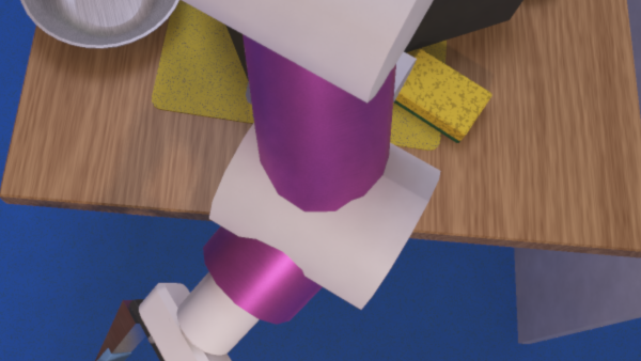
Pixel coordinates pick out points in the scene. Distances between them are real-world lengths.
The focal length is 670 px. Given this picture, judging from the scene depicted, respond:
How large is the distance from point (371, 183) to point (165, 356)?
0.587 ft

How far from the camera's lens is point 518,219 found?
0.684m

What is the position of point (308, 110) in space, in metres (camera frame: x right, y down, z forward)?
(-0.005, -0.030, 0.286)

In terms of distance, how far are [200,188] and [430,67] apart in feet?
0.873

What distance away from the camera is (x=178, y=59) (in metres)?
0.696

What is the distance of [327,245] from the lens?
34.1 cm

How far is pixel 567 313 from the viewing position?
1.158 m

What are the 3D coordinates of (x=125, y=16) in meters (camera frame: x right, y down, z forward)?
(-0.209, -0.176, 0.704)

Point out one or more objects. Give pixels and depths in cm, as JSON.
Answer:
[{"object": "sponge", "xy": [441, 96], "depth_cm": 68.8}]

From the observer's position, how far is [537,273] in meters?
1.289

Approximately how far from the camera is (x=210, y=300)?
1.271 ft

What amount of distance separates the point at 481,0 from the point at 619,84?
7.54 inches

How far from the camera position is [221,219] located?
0.362 metres

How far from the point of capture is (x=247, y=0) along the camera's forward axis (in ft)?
0.793
